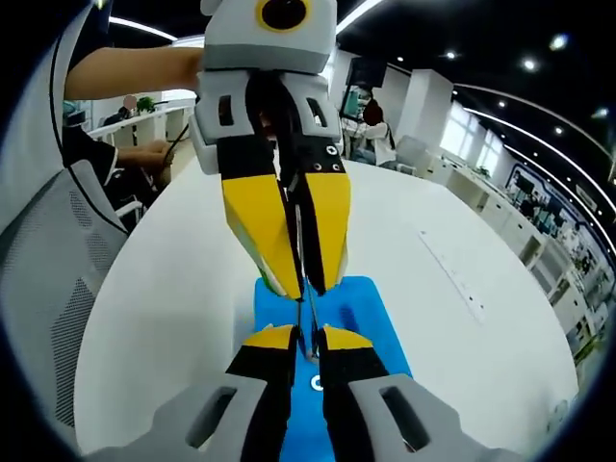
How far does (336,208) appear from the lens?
0.262ft

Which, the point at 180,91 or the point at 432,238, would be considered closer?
the point at 432,238

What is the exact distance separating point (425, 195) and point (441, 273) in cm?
47.0

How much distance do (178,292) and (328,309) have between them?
0.590 ft

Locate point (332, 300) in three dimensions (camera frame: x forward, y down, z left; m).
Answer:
(0.220, 0.073, -0.025)

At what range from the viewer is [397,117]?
3.78m

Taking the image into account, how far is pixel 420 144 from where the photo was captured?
207.2 cm

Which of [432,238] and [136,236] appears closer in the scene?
[136,236]

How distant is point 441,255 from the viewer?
0.38m

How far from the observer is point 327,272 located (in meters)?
0.07

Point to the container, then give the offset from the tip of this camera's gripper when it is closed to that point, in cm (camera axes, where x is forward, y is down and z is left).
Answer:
(372, 318), offset (6.5, 2.3, -5.9)

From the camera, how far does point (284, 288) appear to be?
0.07 metres

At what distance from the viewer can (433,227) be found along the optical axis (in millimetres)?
475

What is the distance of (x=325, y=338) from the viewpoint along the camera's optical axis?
3.54 inches

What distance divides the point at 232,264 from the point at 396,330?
228 mm

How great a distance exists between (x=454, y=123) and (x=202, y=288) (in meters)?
5.79

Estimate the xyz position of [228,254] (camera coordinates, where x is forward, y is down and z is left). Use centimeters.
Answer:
(26.5, 2.6, 11.3)

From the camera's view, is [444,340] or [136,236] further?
[136,236]
